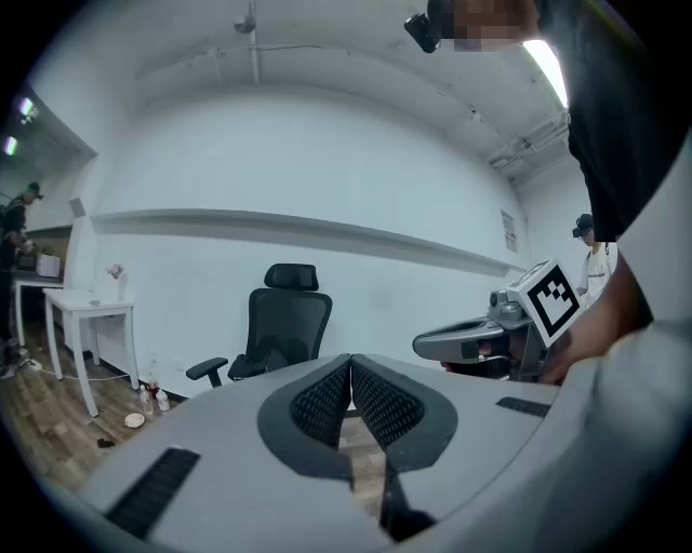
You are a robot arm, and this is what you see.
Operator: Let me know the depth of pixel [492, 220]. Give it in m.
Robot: Pixel [492, 220] sits about 1.532 metres away.
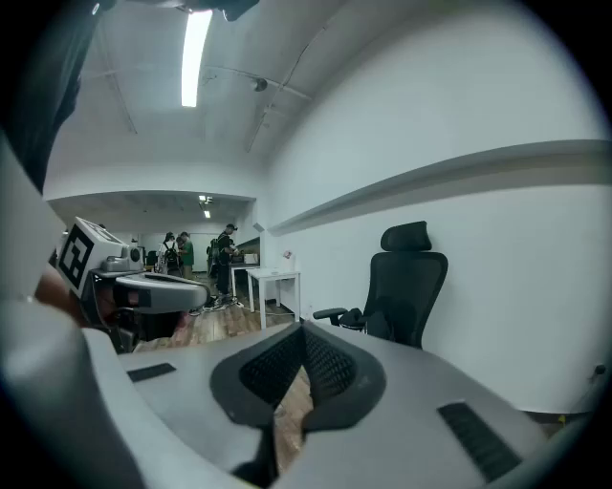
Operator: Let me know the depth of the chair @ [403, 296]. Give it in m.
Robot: The chair @ [403, 296] sits about 0.704 metres away.
